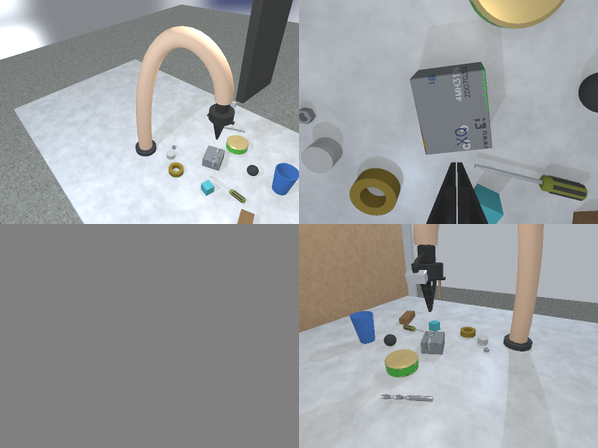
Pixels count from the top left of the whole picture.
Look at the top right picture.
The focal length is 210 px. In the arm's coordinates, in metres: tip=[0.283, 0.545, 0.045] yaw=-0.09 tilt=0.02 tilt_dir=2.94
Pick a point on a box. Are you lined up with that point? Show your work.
Box: at (452, 108)
Spot straight below the gripper: (458, 112)
Offset right in the picture ≈ -0.004 m
Offset up in the picture ≈ 0.005 m
Picture right, in the arm's axes = (cos(yaw), sin(yaw)) = (cos(-0.09), sin(-0.09)) = (0.996, -0.090)
Picture up, in the arm's axes = (-sin(yaw), cos(yaw)) = (0.090, 0.996)
Move = offset right × picture right + offset up × picture up = -0.004 × (0.996, -0.090) + 0.005 × (0.090, 0.996) = (-0.004, 0.005) m
Goal = tip + move = (0.283, 0.545) + (-0.004, 0.005) = (0.279, 0.550) m
Distance to move = √((-0.004)² + 0.005²) = 0.006 m
Lined up (within 0.02 m)? 0.006 < 0.02, so yes
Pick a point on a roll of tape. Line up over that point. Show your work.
Roll of tape: at (371, 200)
Spot straight below the gripper: (458, 112)
Offset right in the picture ≈ -0.111 m
Offset up in the picture ≈ -0.137 m
Picture right, in the arm's axes = (cos(yaw), sin(yaw)) = (cos(-0.09), sin(-0.09)) = (0.996, -0.090)
Picture up, in the arm's axes = (-sin(yaw), cos(yaw)) = (0.090, 0.996)
Move = offset right × picture right + offset up × picture up = -0.111 × (0.996, -0.090) + (-0.137) × (0.090, 0.996) = (-0.123, -0.126) m
Goal = tip + move = (0.283, 0.545) + (-0.123, -0.126) = (0.160, 0.419) m
Distance to move = √((-0.123)² + (-0.126)²) = 0.176 m
Lined up before the move (within 0.02 m)? 0.176 ≥ 0.02, so no
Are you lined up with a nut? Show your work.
Nut: at (303, 117)
Spot straight below the gripper: (458, 112)
Offset right in the picture ≈ -0.177 m
Offset up in the picture ≈ -0.023 m
Picture right, in the arm's axes = (cos(yaw), sin(yaw)) = (cos(-0.09), sin(-0.09)) = (0.996, -0.090)
Picture up, in the arm's axes = (-sin(yaw), cos(yaw)) = (0.090, 0.996)
Move = offset right × picture right + offset up × picture up = -0.177 × (0.996, -0.090) + (-0.023) × (0.090, 0.996) = (-0.178, -0.007) m
Goal = tip + move = (0.283, 0.545) + (-0.178, -0.007) = (0.105, 0.538) m
Distance to move = √((-0.178)² + (-0.007)²) = 0.178 m
Lined up (within 0.02 m)? 0.178 ≥ 0.02, so no
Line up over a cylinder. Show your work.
Cylinder: at (321, 155)
Spot straight below the gripper: (458, 112)
Offset right in the picture ≈ -0.152 m
Offset up in the picture ≈ -0.060 m
Picture right, in the arm's axes = (cos(yaw), sin(yaw)) = (cos(-0.09), sin(-0.09)) = (0.996, -0.090)
Picture up, in the arm's axes = (-sin(yaw), cos(yaw)) = (0.090, 0.996)
Move = offset right × picture right + offset up × picture up = -0.152 × (0.996, -0.090) + (-0.060) × (0.090, 0.996) = (-0.157, -0.046) m
Goal = tip + move = (0.283, 0.545) + (-0.157, -0.046) = (0.126, 0.499) m
Distance to move = √((-0.157)² + (-0.046)²) = 0.164 m
Lined up before the move (within 0.02 m)? 0.164 ≥ 0.02, so no
